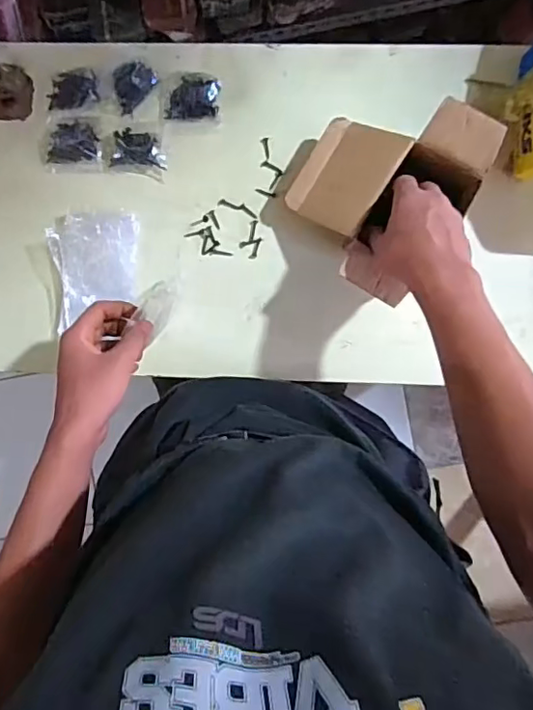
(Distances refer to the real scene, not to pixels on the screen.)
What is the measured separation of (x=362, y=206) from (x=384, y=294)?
9.7cm

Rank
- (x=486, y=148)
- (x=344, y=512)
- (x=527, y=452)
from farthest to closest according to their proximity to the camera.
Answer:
1. (x=486, y=148)
2. (x=527, y=452)
3. (x=344, y=512)

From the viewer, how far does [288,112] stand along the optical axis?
2.107 ft

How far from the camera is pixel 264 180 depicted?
650 millimetres

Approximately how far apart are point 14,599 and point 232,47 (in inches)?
23.83

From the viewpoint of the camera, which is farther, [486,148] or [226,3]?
[226,3]

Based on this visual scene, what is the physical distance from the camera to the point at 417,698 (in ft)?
0.707

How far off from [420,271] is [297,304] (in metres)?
0.201

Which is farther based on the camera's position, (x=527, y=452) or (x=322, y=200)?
(x=322, y=200)

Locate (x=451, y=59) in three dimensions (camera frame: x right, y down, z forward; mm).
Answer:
(213, -349, 653)

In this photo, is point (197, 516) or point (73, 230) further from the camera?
point (73, 230)

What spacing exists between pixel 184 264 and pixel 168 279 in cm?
2.6

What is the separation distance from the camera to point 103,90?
2.059 ft

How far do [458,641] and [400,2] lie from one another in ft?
3.046

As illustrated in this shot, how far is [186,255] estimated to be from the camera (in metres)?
0.651

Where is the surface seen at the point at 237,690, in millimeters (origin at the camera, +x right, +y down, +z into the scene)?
(-13, 129, 225)

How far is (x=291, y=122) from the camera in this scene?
0.645 m

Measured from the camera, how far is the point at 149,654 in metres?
0.234

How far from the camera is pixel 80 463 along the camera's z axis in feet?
1.516

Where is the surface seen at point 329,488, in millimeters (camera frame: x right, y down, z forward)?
(39, 84, 373)

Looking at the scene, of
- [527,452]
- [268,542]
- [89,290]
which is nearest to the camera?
[268,542]

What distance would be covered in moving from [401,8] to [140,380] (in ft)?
2.376

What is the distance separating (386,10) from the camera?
881 millimetres
